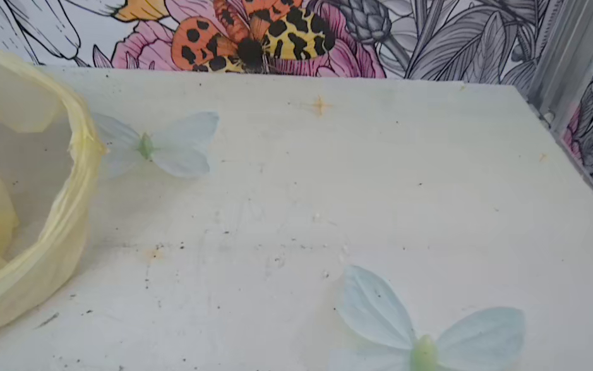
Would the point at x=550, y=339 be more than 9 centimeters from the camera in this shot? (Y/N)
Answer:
Y
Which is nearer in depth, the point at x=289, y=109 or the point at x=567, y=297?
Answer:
the point at x=567, y=297
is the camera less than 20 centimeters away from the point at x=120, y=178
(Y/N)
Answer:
N
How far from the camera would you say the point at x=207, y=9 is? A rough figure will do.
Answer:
~42 centimeters
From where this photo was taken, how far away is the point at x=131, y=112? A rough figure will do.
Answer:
~36 centimeters
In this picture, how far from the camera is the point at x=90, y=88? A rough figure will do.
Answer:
~39 centimeters
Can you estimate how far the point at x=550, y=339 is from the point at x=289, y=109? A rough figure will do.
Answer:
~26 centimeters
